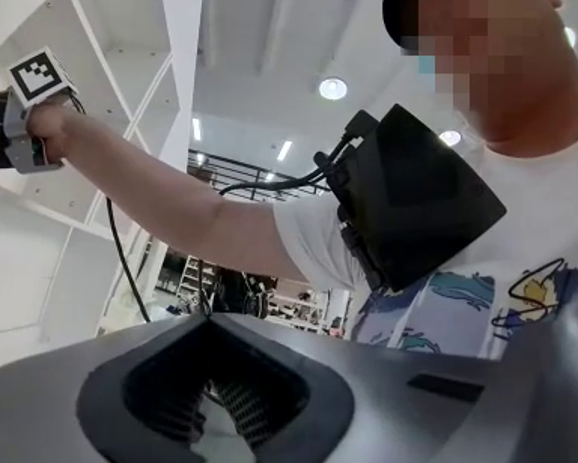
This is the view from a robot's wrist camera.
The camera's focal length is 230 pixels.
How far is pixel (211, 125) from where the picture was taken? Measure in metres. approximately 5.234 m
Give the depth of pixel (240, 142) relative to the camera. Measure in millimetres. approximately 5534 mm
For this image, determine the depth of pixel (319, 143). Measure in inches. approximately 223.5 in
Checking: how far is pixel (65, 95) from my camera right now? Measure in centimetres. approximately 17.1 cm
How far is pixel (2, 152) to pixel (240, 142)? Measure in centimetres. approximately 590.0 cm
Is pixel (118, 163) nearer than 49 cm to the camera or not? yes
